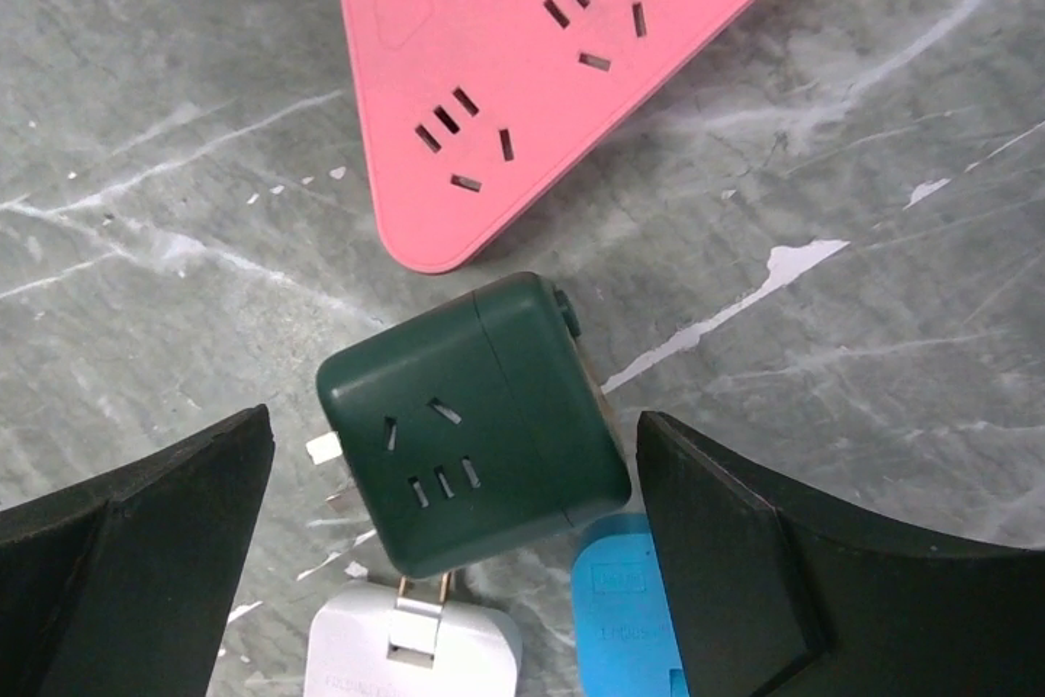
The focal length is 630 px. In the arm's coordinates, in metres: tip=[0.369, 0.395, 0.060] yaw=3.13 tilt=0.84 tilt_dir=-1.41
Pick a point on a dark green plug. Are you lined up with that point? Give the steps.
Dark green plug: at (460, 407)
Going straight down, the gripper lands at: (454, 424)
Error right in the picture ≈ 0.005 m
Error up in the picture ≈ 0.006 m
Picture right, in the arm's axes = (cos(yaw), sin(yaw)) = (cos(3.13), sin(3.13)) = (-1.000, 0.012)
Picture up, in the arm's axes = (-sin(yaw), cos(yaw)) = (-0.012, -1.000)
Move = error right * picture right + error up * picture up = 0.005 * (-1.000, 0.012) + 0.006 * (-0.012, -1.000) = (-0.005, -0.006) m
Goal = tip + move = (0.369, 0.395) + (-0.005, -0.006) = (0.364, 0.389) m
Distance to move = sqrt((-0.005)^2 + (-0.006)^2) = 0.008 m
Lined up (within 0.02 m)? 0.008 < 0.02, so yes
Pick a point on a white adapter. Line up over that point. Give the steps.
White adapter: at (396, 646)
Going straight down, the gripper lands at: (454, 424)
Error right in the picture ≈ -0.026 m
Error up in the picture ≈ -0.075 m
Picture right, in the arm's axes = (cos(yaw), sin(yaw)) = (cos(3.13), sin(3.13)) = (-1.000, 0.012)
Picture up, in the arm's axes = (-sin(yaw), cos(yaw)) = (-0.012, -1.000)
Move = error right * picture right + error up * picture up = -0.026 * (-1.000, 0.012) + (-0.075) * (-0.012, -1.000) = (0.027, 0.075) m
Goal = tip + move = (0.369, 0.395) + (0.027, 0.075) = (0.396, 0.470) m
Distance to move = sqrt(0.027^2 + 0.075^2) = 0.080 m
Already lined up (within 0.02 m)? 0.080 >= 0.02, so no
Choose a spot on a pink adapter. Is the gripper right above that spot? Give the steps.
Pink adapter: at (500, 80)
Going straight down, the gripper lands at: (454, 424)
Error right in the picture ≈ 0.010 m
Error up in the picture ≈ 0.082 m
Picture right, in the arm's axes = (cos(yaw), sin(yaw)) = (cos(3.13), sin(3.13)) = (-1.000, 0.012)
Picture up, in the arm's axes = (-sin(yaw), cos(yaw)) = (-0.012, -1.000)
Move = error right * picture right + error up * picture up = 0.010 * (-1.000, 0.012) + 0.082 * (-0.012, -1.000) = (-0.011, -0.082) m
Goal = tip + move = (0.369, 0.395) + (-0.011, -0.082) = (0.358, 0.313) m
Distance to move = sqrt((-0.011)^2 + (-0.082)^2) = 0.083 m
Lined up (within 0.02 m)? 0.083 >= 0.02, so no
